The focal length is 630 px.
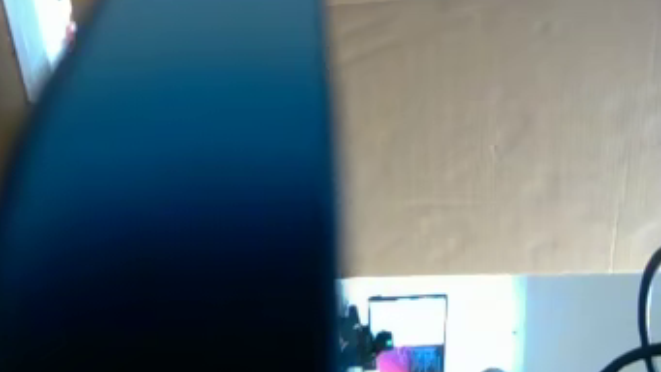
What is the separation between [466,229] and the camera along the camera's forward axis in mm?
969

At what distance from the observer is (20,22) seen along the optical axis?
41.9cm

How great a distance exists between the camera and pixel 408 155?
3.061ft

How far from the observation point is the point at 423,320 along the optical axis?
3.112 m

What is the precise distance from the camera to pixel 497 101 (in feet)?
2.975

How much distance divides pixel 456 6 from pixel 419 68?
3.75 inches

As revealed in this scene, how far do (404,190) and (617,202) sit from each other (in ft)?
1.017

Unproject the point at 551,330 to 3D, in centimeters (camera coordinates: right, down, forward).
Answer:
(117.3, 77.2, 345.6)

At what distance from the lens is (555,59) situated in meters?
0.887

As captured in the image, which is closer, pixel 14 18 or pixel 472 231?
pixel 14 18

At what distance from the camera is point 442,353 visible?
318.6 centimetres

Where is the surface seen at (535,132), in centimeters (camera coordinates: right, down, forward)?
(29.0, -7.6, 92.0)

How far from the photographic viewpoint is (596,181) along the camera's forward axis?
941mm

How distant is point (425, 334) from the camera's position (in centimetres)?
313.8

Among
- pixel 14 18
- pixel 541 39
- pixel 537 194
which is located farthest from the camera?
pixel 537 194

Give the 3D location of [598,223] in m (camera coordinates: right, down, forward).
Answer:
(0.394, 0.056, 0.963)

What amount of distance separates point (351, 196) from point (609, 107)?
38.1 cm

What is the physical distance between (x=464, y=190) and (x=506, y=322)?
2.588m

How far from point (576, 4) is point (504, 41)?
102 millimetres

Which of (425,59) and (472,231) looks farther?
(472,231)

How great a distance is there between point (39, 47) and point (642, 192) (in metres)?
0.841

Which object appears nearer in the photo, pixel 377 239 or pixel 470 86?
pixel 470 86

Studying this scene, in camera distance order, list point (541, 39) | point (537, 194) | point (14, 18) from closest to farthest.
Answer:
point (14, 18), point (541, 39), point (537, 194)
